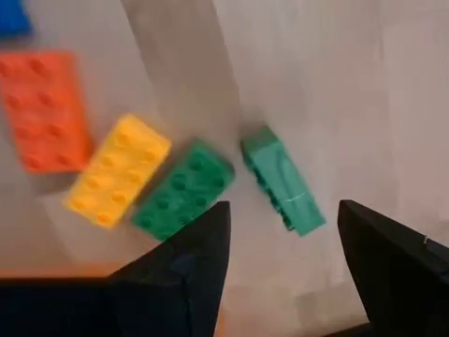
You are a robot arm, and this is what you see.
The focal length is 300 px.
What's the distance from my viewpoint to the teal block at <282, 181> in inches? Return JSON.
Answer:
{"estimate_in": 6.8}
